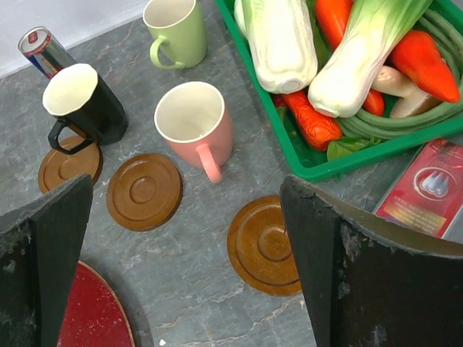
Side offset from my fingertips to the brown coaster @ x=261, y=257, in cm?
Should be 8.3 centimeters to the right.

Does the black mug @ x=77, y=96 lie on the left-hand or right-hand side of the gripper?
The answer is left.

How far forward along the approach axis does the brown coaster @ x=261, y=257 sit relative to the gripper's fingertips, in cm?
Around 5.4 centimeters forward.

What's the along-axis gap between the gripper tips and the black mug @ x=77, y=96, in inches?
Roughly 9.5 inches.

